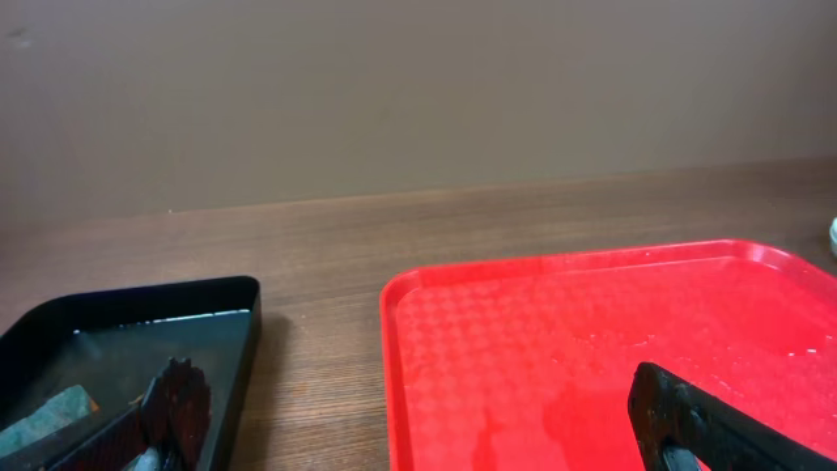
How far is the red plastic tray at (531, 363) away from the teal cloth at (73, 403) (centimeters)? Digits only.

31.1

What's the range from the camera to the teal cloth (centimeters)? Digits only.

26.7

